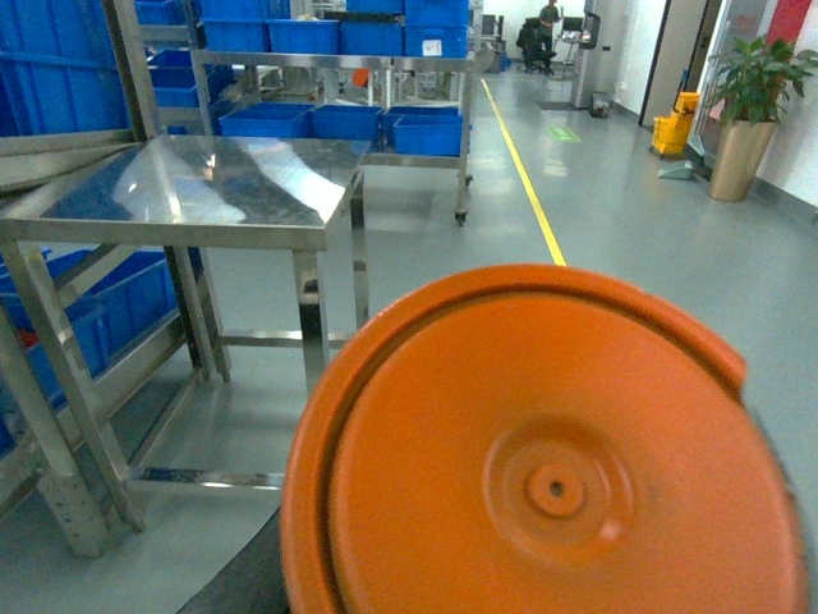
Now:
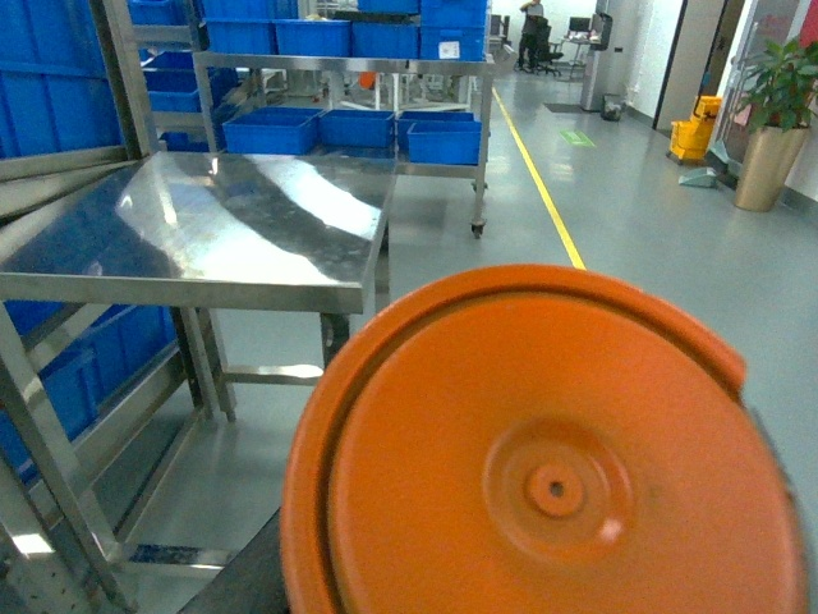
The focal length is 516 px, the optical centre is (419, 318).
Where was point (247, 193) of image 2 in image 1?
[237, 166]
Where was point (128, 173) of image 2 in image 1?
[134, 151]
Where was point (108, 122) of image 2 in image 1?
[117, 109]
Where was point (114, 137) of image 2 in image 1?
[122, 122]
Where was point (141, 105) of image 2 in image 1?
[146, 94]
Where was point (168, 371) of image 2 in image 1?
[169, 334]
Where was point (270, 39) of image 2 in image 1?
[263, 37]
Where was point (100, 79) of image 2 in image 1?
[111, 71]
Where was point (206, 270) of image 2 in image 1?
[202, 218]
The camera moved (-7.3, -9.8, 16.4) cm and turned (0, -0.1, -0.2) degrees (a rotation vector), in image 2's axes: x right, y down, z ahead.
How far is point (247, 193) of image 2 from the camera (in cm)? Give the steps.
In image 1: (237, 166)
Lens distortion: small
Without the rotation = (237, 166) rotated by (0, 0.1, 0.2) degrees = (239, 165)
Parallax in y = 165 - 193 = -28 px
Pixels from centre = 165 - 318 = -153 px
Depth = (focal length * move down - pixels from centre * move ahead) / parallax = (516 * (-9.8) - (-153) * 16.4) / (-28) = (-5056.8 - (-2509.2)) / (-28) = -2547.6 / (-28) = 91.0 cm
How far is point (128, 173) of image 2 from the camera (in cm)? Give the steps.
In image 1: (134, 151)
Lens distortion: small
Without the rotation = (134, 151) rotated by (0, 0.1, 0.2) degrees = (136, 150)
Parallax in y = 150 - 173 = -23 px
Pixels from centre = 150 - 318 = -168 px
Depth = (focal length * move down - pixels from centre * move ahead) / parallax = (516 * (-9.8) - (-168) * 16.4) / (-23) = (-5056.8 - (-2755.2)) / (-23) = -2301.6 / (-23) = 100.1 cm
